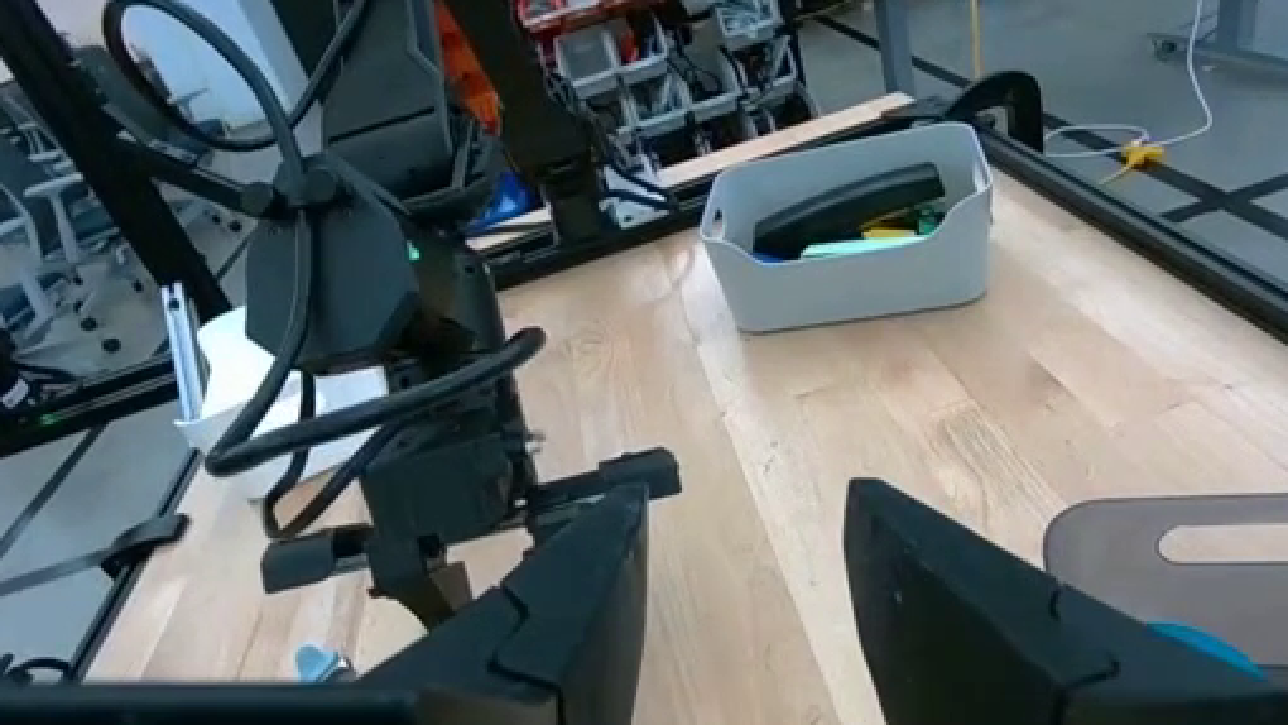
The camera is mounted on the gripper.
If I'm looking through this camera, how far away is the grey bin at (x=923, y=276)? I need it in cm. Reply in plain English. From the viewpoint of this photo, the grey bin at (x=923, y=276) is 54.0 cm away.
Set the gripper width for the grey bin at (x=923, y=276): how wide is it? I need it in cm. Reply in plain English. The real width of the grey bin at (x=923, y=276) is roughly 18.1 cm.
